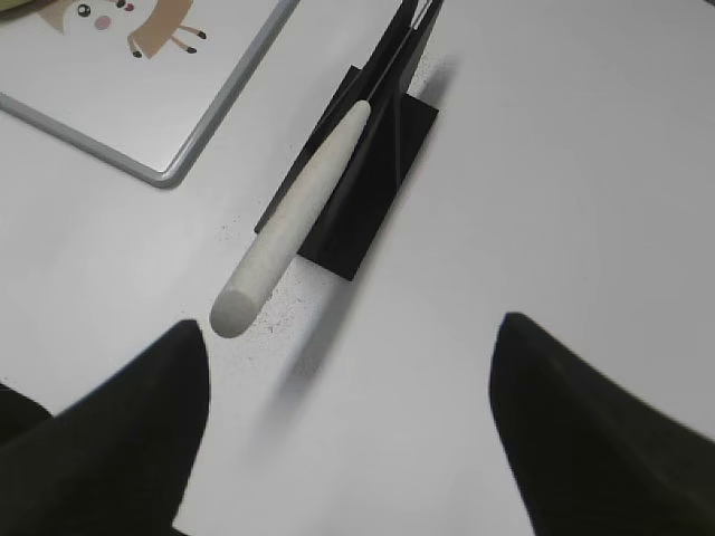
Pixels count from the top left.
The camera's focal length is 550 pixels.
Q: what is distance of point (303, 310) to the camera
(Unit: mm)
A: 373 mm.
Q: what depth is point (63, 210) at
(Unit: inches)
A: 14.5 in.
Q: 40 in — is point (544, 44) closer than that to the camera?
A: Yes.
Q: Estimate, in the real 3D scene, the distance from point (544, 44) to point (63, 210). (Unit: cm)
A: 38.9 cm.
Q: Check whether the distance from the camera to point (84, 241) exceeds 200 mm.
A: Yes.
